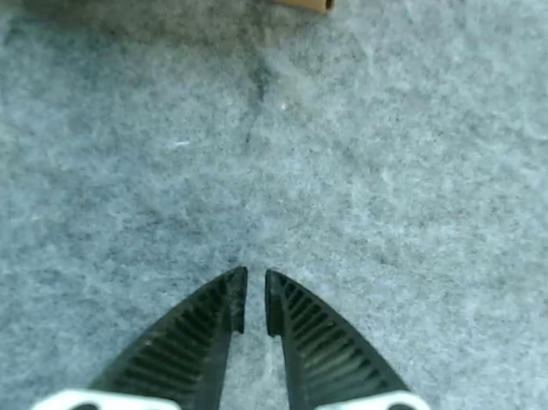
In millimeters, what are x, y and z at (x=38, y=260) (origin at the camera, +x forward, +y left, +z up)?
(131, 76, -18)

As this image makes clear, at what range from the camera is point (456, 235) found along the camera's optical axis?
14.0 cm

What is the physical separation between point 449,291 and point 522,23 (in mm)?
107

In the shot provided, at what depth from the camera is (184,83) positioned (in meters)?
0.142

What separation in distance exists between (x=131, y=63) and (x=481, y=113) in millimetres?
127

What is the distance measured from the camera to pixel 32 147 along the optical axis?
0.446 ft

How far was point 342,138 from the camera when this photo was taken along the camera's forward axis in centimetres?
14.2

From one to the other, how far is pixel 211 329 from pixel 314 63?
99mm

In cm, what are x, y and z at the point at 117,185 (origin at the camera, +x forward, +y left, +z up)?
(13.6, 5.3, 0.7)

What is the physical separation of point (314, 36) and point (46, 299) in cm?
12.8

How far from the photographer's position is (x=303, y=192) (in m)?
0.139

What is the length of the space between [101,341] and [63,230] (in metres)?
0.038

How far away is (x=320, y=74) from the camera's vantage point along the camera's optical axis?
0.474 feet

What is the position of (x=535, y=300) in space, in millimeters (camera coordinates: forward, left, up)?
(138, -92, -34)

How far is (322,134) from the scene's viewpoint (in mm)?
142

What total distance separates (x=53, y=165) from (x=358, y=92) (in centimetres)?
10.8

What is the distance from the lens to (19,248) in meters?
0.132

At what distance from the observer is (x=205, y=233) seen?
0.444ft
